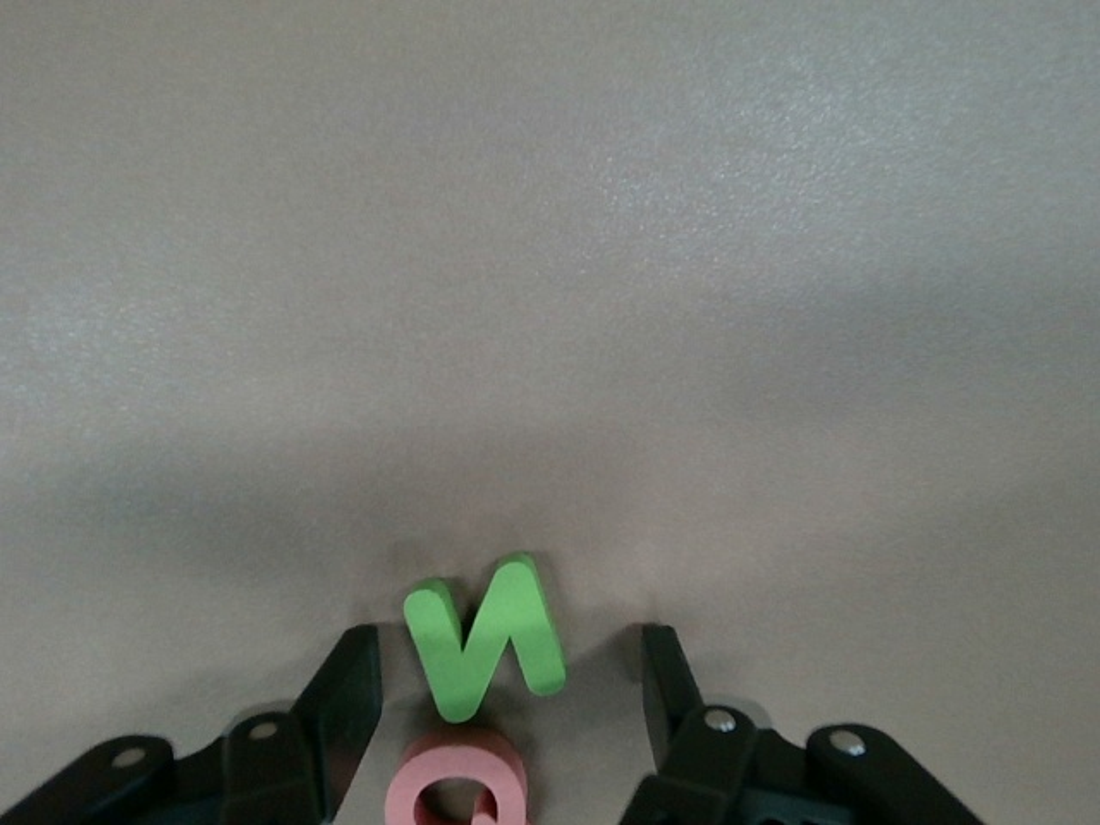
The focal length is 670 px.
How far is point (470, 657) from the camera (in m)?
0.147
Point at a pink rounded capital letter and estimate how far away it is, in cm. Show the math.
Location: (478, 755)
Endpoints: (396, 776), (525, 776)
Size in the image = 525 − 396 = 129 px
Physical size ≈ 2.9 cm
Depth = focal length × physical size / size in the image = 670 × 2.9 / 129 = 15.1 cm
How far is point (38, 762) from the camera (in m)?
0.155
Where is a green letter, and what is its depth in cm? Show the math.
Location: (513, 611)
Endpoints: (422, 658), (550, 617)
Size in the image = √((550 − 422)² + (658 − 617)²) = 134 px
Physical size ≈ 3.0 cm
Depth = focal length × physical size / size in the image = 670 × 3.0 / 134 = 15.0 cm
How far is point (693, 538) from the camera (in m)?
0.154
